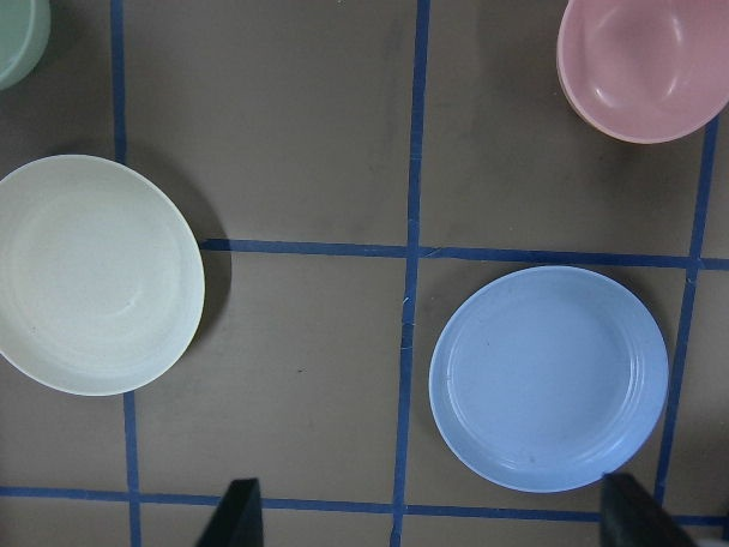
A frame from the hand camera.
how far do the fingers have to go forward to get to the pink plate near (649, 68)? 11.6 inches.
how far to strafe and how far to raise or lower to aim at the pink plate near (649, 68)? Right 7.5 inches, then up 7.9 inches.
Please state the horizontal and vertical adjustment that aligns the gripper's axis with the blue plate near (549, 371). Right 5.0 inches, then down 1.9 inches.
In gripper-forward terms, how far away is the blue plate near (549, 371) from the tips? 12.8 inches.
